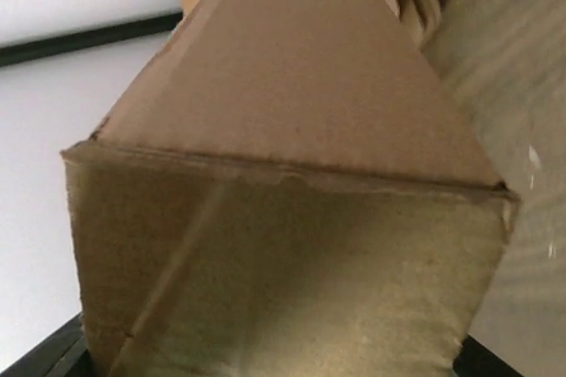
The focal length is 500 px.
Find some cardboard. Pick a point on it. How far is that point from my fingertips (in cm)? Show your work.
Where the fingertips would meet: pixel (258, 331), depth: about 9.5 cm
Cardboard: pixel (293, 216), depth: about 5.5 cm
Ahead = object depth - fingertip depth = 5.5 - 9.5 = -4.0 cm
Right of the fingertips: about 0.3 cm
Down from the fingertips: about -2.7 cm
Total distance = sqrt(ahead^2 + right^2 + down^2) = sqrt((-4.0)^2 + 0.3^2 + (-2.7)^2) = 4.8 cm
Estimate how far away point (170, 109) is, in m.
0.06
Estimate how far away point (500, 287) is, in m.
0.38
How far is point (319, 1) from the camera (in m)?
0.11
